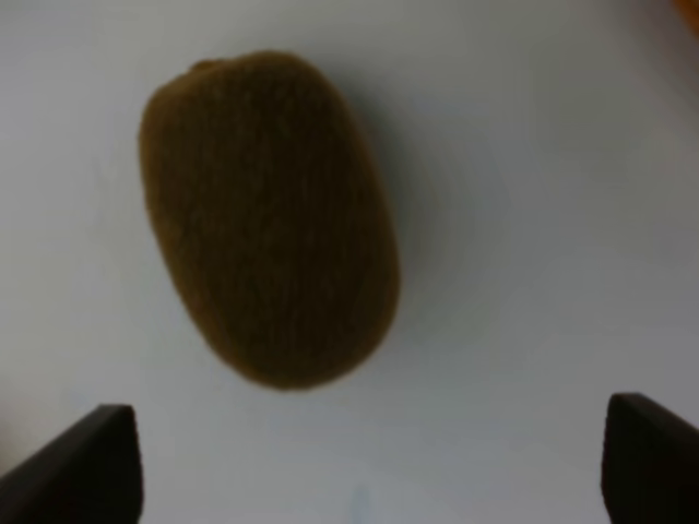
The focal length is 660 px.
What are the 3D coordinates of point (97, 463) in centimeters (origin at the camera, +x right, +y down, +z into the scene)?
(-3.9, 3.0, 10.3)

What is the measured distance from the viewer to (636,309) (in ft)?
0.629

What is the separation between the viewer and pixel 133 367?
18.9 cm

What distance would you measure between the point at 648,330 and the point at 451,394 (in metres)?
0.060

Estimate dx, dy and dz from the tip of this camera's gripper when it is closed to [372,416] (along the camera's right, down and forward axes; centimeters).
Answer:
(0.3, 1.4, 7.5)

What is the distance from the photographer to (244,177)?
137 millimetres

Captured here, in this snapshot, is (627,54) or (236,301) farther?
(627,54)

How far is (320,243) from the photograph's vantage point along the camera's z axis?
13.9 cm

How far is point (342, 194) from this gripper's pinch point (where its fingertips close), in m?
0.050

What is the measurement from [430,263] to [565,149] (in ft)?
0.157

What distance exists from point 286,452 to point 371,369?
0.118 ft

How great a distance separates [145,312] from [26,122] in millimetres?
58

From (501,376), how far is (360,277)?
7.3 cm

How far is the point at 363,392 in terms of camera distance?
0.193m

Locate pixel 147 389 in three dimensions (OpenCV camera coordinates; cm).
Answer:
(-5.7, 3.5, 19.0)

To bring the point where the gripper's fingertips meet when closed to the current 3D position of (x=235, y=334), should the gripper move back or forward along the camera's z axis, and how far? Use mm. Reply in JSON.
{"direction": "forward", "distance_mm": 24}

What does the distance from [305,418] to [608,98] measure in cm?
12.3

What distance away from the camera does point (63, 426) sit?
19.2cm

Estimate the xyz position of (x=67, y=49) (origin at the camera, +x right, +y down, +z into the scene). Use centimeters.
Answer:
(-7.2, -5.6, 17.0)

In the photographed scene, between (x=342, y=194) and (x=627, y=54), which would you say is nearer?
(x=342, y=194)

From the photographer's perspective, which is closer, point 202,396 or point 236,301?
point 236,301

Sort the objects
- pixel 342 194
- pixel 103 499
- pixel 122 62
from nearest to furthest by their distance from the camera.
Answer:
pixel 103 499 → pixel 342 194 → pixel 122 62

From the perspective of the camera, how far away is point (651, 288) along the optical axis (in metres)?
0.191

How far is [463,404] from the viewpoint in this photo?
0.195m

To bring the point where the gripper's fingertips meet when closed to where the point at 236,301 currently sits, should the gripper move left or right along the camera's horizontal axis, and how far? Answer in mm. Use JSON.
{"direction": "left", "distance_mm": 29}

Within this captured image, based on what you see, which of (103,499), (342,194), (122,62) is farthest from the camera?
(122,62)

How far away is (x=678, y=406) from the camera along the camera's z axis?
0.199 metres
